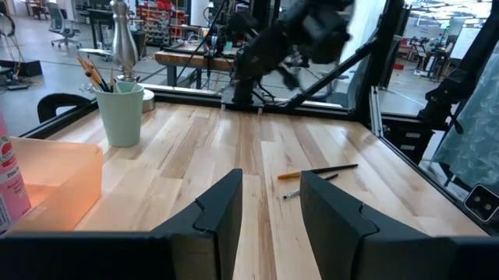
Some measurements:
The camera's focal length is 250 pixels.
- which way to nudge the arm for the translucent orange tray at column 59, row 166, left or right
- left
- The green cup sits on which side of the fingers, left or right?
- left
- how far ahead of the gripper tips is the translucent orange tray along its axis
(in inches) Round it. Spell it out.
- eight inches
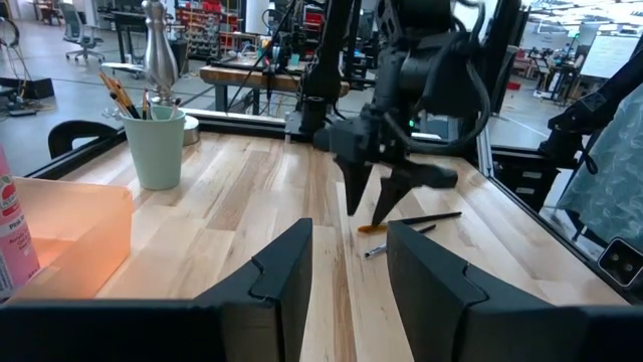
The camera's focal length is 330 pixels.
- which way to nudge the arm for the green cup, left or right
- left
- The translucent orange tray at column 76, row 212 sits on which side of the fingers, left or right?
- left
- how far ahead of the gripper tips is the translucent orange tray along its axis
(in inches) Round it. Spell it out.
- eight inches
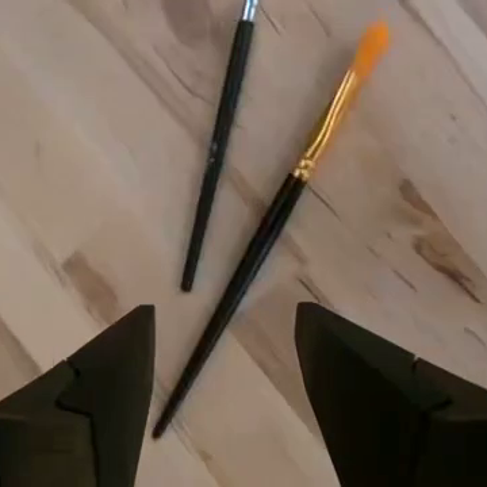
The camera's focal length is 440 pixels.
- which way to nudge the arm for the thin dark paintbrush at column 376, row 39, left or right
- right
- how far ahead of the gripper tips is the thin dark paintbrush at column 376, row 39 along its axis
(in inches) Round it. Spell it out.
- three inches
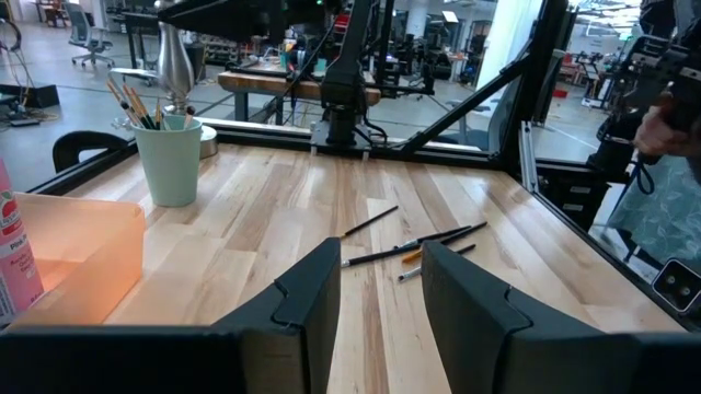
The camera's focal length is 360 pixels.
- which way to nudge the arm for the green cup at column 169, row 147, left or right
- left
- how far ahead of the gripper tips is the green cup at column 169, row 147 along its axis
(in inches) Round it. Spell it out.
- thirteen inches
